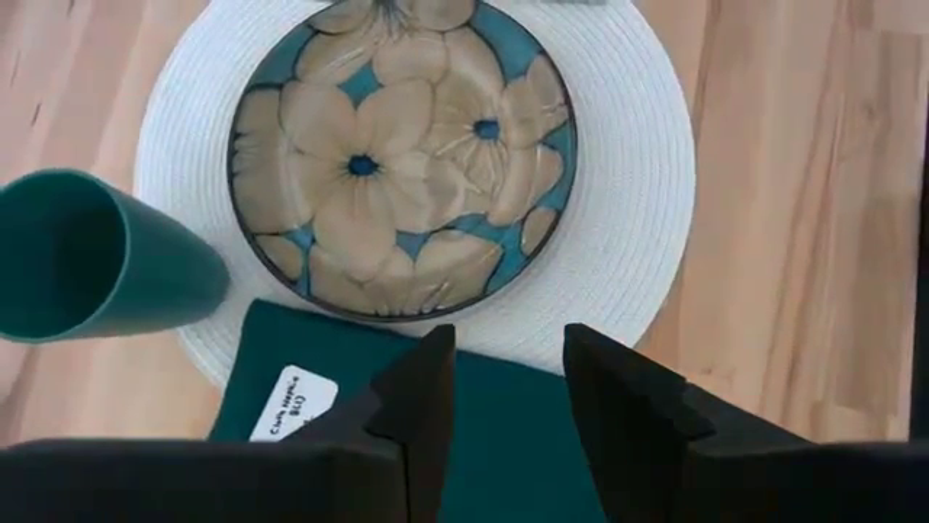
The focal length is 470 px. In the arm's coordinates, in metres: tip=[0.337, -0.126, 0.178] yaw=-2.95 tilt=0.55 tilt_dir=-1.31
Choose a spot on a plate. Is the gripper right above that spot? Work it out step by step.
Plate: at (399, 151)
Where the gripper would land: (498, 354)
Gap right in the picture ≈ -0.062 m
Gap up in the picture ≈ 0.127 m
Picture right, in the arm's axes = (cos(yaw), sin(yaw)) = (cos(-2.95), sin(-2.95)) = (-0.982, -0.190)
Picture up, in the arm's axes = (-sin(yaw), cos(yaw)) = (0.190, -0.982)
Move = gap right × picture right + gap up × picture up = -0.062 × (-0.982, -0.190) + 0.127 × (0.190, -0.982) = (0.085, -0.113) m
Target = tip + move = (0.337, -0.126) + (0.085, -0.113) = (0.422, -0.239) m
Distance to move = √(0.085² + (-0.113)²) = 0.141 m
Lined up (within 0.02 m)? 0.141 ≥ 0.02, so no
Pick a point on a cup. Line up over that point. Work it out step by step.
Cup: at (95, 253)
Where the gripper would land: (498, 354)
Gap right in the picture ≈ -0.226 m
Gap up in the picture ≈ 0.055 m
Picture right, in the arm's axes = (cos(yaw), sin(yaw)) = (cos(-2.95), sin(-2.95)) = (-0.982, -0.190)
Picture up, in the arm's axes = (-sin(yaw), cos(yaw)) = (0.190, -0.982)
Move = gap right × picture right + gap up × picture up = -0.226 × (-0.982, -0.190) + 0.055 × (0.190, -0.982) = (0.232, -0.011) m
Target = tip + move = (0.337, -0.126) + (0.232, -0.011) = (0.569, -0.137) m
Distance to move = √(0.232² + (-0.011)²) = 0.232 m
Lined up before moving (within 0.02 m)? 0.232 ≥ 0.02, so no
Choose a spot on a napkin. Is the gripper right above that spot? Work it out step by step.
Napkin: at (508, 423)
Where the gripper would land: (498, 354)
Gap right in the picture ≈ 0.006 m
Gap up in the picture ≈ -0.039 m
Picture right, in the arm's axes = (cos(yaw), sin(yaw)) = (cos(-2.95), sin(-2.95)) = (-0.982, -0.190)
Picture up, in the arm's axes = (-sin(yaw), cos(yaw)) = (0.190, -0.982)
Move = gap right × picture right + gap up × picture up = 0.006 × (-0.982, -0.190) + (-0.039) × (0.190, -0.982) = (-0.013, 0.037) m
Target = tip + move = (0.337, -0.126) + (-0.013, 0.037) = (0.324, -0.089) m
Distance to move = √((-0.013)² + 0.037²) = 0.039 m
Lined up (within 0.02 m)? 0.039 ≥ 0.02, so no
